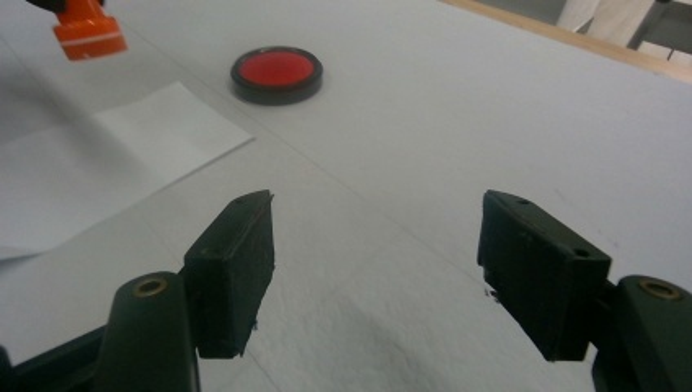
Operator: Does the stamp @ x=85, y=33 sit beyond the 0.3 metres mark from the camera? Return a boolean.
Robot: False
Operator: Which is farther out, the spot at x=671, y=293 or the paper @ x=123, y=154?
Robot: The paper @ x=123, y=154
